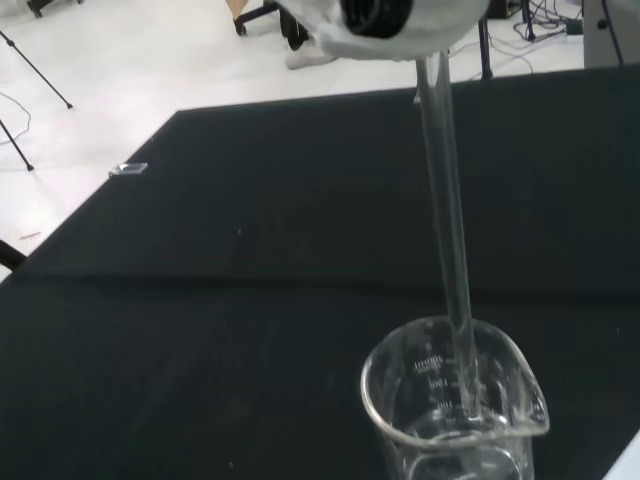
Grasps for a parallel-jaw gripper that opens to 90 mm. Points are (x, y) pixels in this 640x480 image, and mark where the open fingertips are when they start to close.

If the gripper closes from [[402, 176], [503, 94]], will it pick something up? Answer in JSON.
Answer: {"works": true}

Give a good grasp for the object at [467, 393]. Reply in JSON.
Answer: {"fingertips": [[283, 233], [483, 105]]}

